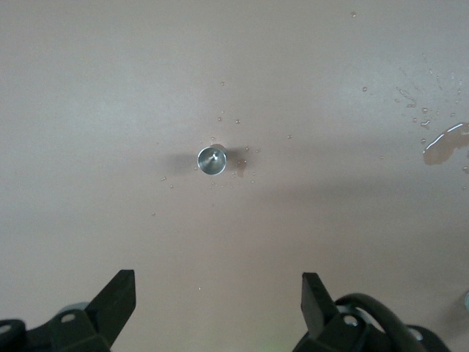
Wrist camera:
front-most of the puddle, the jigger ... The jigger.
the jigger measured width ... 5cm.
